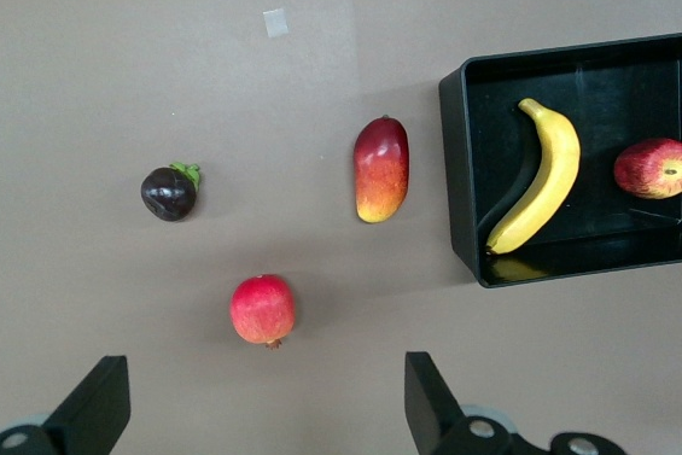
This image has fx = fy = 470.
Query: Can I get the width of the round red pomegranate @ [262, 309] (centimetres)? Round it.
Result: ~7 centimetres
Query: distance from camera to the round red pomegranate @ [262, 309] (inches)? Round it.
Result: ~21 inches
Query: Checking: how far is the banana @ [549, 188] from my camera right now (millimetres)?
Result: ~547 millimetres
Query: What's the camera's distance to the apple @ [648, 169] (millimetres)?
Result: ~528 millimetres
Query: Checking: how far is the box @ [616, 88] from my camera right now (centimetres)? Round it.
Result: ~57 centimetres
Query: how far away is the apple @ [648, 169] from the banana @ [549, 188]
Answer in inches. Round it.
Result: ~4 inches
